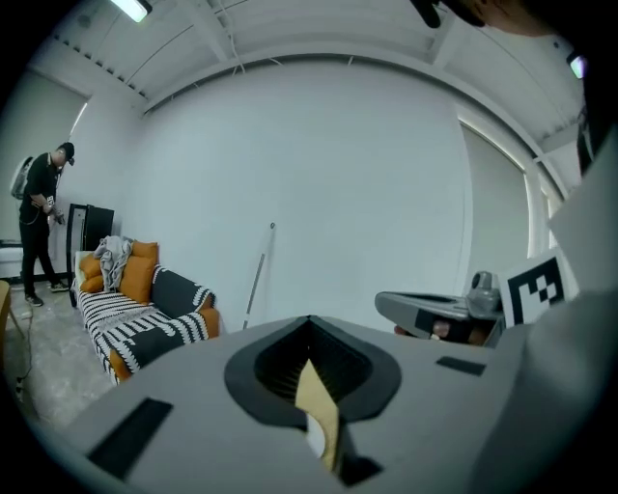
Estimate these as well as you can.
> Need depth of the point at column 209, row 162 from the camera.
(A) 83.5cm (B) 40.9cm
A
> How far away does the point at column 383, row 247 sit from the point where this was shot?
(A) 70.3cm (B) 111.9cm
A
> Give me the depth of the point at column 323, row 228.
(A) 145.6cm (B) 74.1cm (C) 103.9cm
B
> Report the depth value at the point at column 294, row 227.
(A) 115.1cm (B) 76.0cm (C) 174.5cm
B
